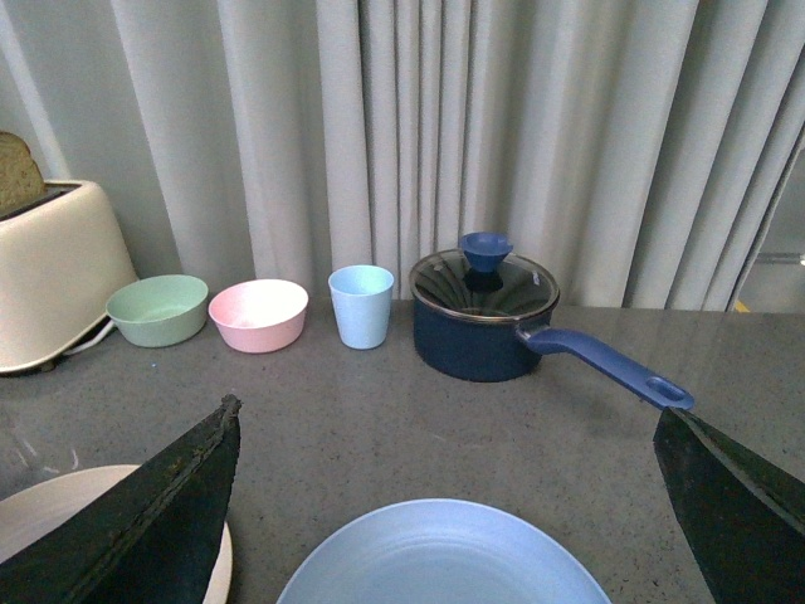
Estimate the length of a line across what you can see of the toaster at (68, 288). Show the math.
Real size ≈ 20.6 cm
Edges: (68, 181), (68, 347)
Apparent size = 347 − 181 = 166 px
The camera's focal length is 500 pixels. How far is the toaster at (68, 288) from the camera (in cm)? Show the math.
Distance from the camera = focal length × real size ÷ apparent size = 500 × 20.6 ÷ 166 = 62.0 cm
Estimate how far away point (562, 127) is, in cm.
58.5
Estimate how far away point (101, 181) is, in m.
0.652
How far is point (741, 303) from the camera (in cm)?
71.6
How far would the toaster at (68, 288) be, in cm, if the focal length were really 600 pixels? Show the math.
Distance from the camera = focal length × real size ÷ apparent size = 600 × 20.6 ÷ 166 = 74.5 cm
